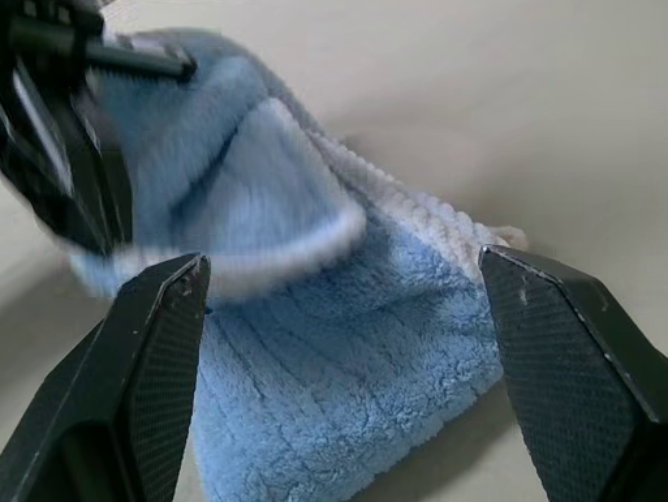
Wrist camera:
camera depth of the surface at x=615, y=413:
0.06 m
straight-line distance the surface at x=241, y=346 to the surface at x=244, y=473:
0.04 m
lens-to-surface at x=193, y=119 distance:
0.17 m
closer to viewer the surface at x=244, y=473 vs the surface at x=552, y=335:
the surface at x=552, y=335
